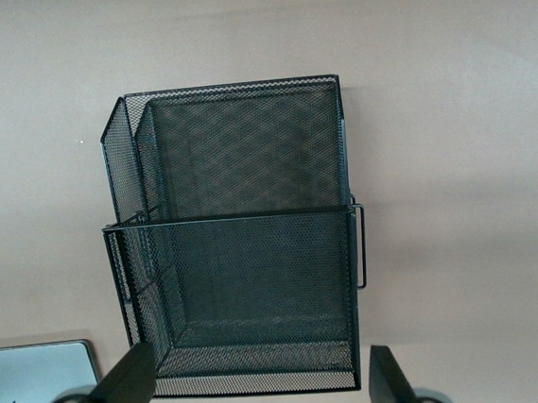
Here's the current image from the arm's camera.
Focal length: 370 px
Tell me the width of the basket located at (252,293) in the real world. I need it in cm. Just the number.
Answer:
25.2
Longest visible extent of the basket located at (252,293), in cm? Just the number.
Answer:
36.5
How far into the scene is the basket located at (252,293), counting from the camera, in cm? Just the number.
Answer:
52.8
